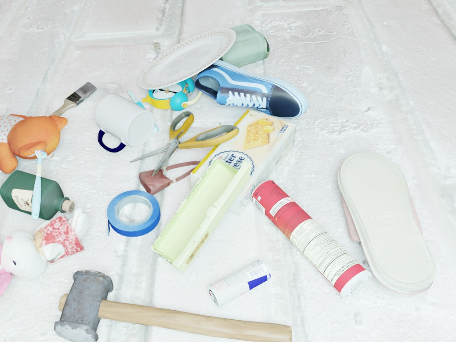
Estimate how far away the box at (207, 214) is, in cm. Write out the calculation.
Opposite edges: (245, 161), (172, 264)
Physical size across the view ≈ 19.7 cm
Size in pixels = sqrt((245 - 172)^2 + (264 - 161)^2) = 126 px
Focal length ≈ 440 px
Depth = focal length * physical size / size in pixels = 440 * 19.7 / 126 = 68.8 cm
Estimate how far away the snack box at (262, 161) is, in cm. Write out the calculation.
Opposite edges: (295, 129), (229, 210)
Physical size across the view ≈ 19.1 cm
Size in pixels = sqrt((295 - 229)^2 + (210 - 129)^2) = 104 px
Depth = focal length * physical size / size in pixels = 440 * 19.1 / 104 = 80.8 cm
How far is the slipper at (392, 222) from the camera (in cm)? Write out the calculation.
Opposite edges: (360, 152), (408, 293)
Physical size across the view ≈ 23.3 cm
Size in pixels = sqrt((408 - 360)^2 + (293 - 152)^2) = 149 px
Depth = focal length * physical size / size in pixels = 440 * 23.3 / 149 = 68.8 cm
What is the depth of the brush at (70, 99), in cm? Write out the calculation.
Opposite edges: (51, 115), (93, 84)
Physical size across the view ≈ 12.0 cm
Size in pixels = sqrt((93 - 51)^2 + (115 - 84)^2) = 52 px
Depth = focal length * physical size / size in pixels = 440 * 12.0 / 52 = 101.5 cm
